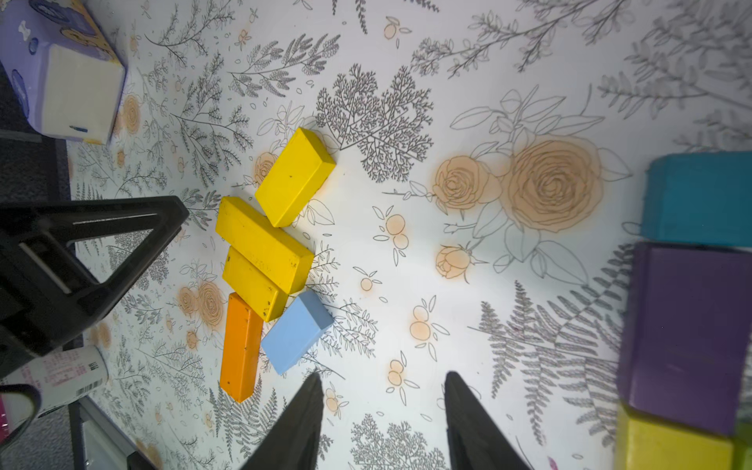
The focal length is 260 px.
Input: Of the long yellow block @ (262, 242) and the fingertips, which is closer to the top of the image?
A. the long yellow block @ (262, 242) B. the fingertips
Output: A
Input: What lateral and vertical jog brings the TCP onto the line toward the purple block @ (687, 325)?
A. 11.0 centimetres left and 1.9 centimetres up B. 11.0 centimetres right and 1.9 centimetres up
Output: B
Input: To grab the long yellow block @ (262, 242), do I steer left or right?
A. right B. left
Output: B
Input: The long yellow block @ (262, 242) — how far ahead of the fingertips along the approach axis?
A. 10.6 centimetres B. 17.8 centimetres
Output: A
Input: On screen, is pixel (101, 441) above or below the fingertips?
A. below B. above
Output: A
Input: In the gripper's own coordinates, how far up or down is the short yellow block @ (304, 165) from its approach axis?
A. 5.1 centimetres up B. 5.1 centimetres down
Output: A
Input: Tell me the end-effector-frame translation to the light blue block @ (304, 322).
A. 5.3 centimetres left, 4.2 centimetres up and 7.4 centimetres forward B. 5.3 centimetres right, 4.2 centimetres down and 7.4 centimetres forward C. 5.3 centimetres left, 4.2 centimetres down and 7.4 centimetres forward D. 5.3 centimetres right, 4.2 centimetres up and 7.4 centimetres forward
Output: C
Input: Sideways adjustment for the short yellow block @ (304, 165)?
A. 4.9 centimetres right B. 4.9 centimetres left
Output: B
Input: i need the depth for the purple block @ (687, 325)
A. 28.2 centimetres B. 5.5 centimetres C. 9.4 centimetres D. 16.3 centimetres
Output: C
